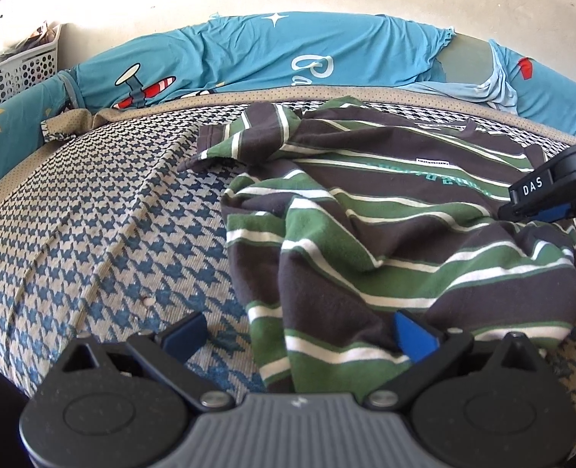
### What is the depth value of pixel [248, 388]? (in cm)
12.6cm

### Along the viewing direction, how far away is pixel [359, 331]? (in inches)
5.1in

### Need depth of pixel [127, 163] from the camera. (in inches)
13.2in

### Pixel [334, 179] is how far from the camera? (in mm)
263mm

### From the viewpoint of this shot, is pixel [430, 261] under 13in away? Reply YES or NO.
YES

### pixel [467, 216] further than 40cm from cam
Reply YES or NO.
NO

